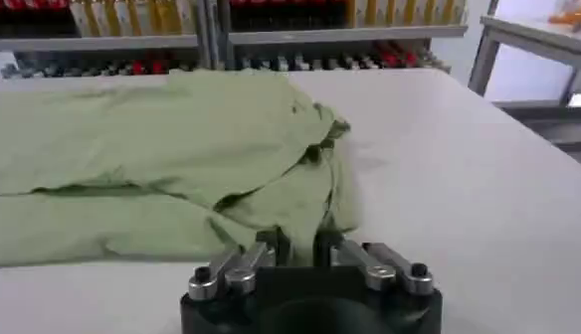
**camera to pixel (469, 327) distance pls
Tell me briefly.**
Roughly 174 millimeters.

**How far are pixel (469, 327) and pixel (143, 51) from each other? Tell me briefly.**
roughly 1515 millimeters

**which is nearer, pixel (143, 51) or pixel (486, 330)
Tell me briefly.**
It looks like pixel (486, 330) is nearer.

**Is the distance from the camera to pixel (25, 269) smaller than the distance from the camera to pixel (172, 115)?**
Yes.

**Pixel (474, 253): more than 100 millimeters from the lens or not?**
Yes.

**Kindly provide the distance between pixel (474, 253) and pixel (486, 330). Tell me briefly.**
The distance is about 58 millimeters.

